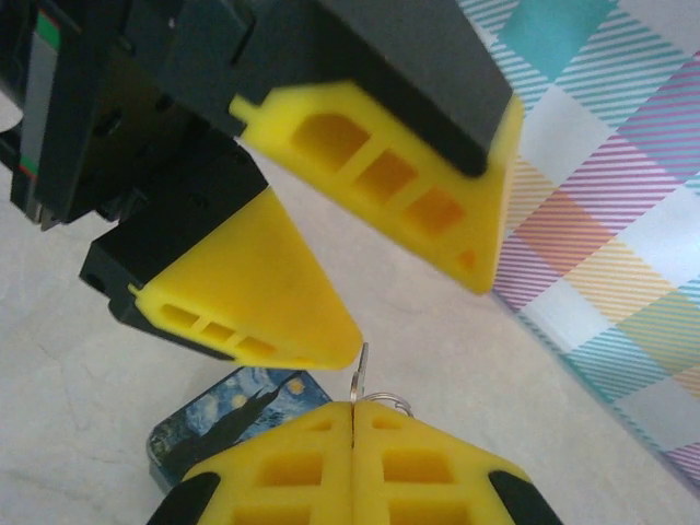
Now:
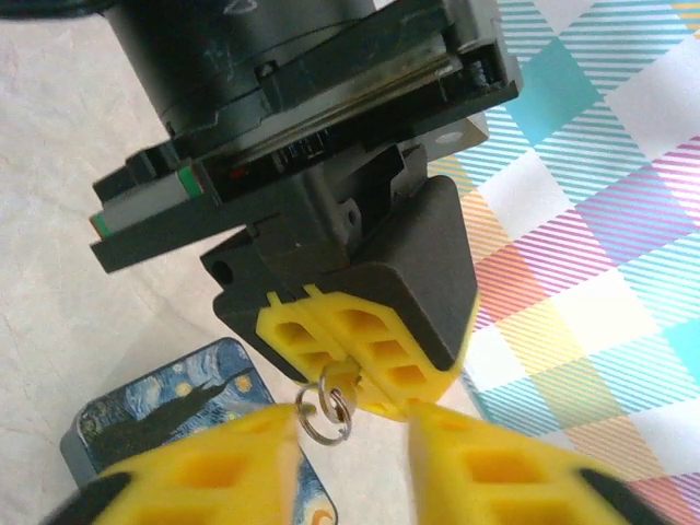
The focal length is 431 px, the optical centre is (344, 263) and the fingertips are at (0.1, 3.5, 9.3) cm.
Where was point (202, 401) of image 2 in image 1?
[259, 409]
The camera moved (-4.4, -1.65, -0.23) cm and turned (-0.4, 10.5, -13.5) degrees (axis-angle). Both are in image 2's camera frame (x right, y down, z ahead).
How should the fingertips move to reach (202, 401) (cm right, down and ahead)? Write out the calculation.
Same point in image 1: (259, 409)
Lens distortion: small
Corrected for the turn = (259, 409) rotated by (0.4, -10.5, 13.5) degrees = (140, 380)
Parallax in x = 140 - 202 = -62 px
Pixels from centre = 140 - 344 = -204 px
Depth = (focal length * move right - pixels from centre * move ahead) / parallax = (431 * (-4.4) - (-204) * (-0.23)) / (-62) = (-1896.4 - 46.92) / (-62) = -1943.32 / (-62) = 31.3 cm
Right of the camera = (x - centre x) * depth / focal length = (202 - 344) * 31.3 / 431 = -10.3 cm
Down from the camera = (y - centre y) * depth / focal length = (401 - 263) * 31.3 / 431 = 10.0 cm
Offset = (right, down, depth) - fingertips = (-10.3, 10.0, 31.3) - (0.1, 3.5, 9.3) = (-10.4, 6.5, 22.0) cm
Is that point where the fingertips would close? no
